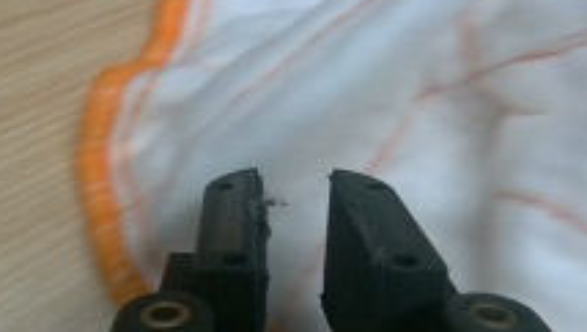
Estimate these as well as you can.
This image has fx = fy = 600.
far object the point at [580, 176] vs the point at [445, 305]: The point at [580, 176].
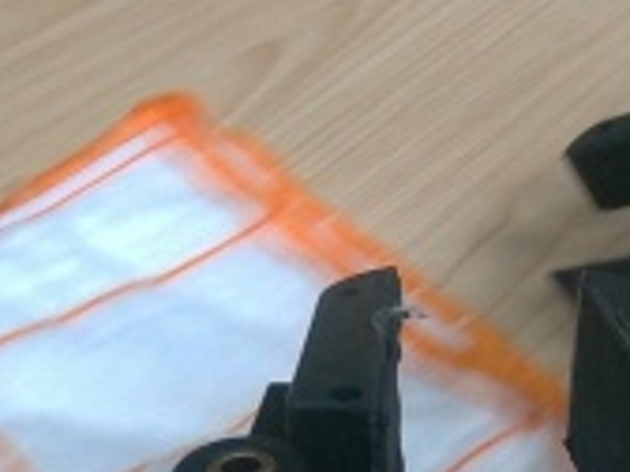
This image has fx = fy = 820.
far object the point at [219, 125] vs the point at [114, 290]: The point at [219, 125].
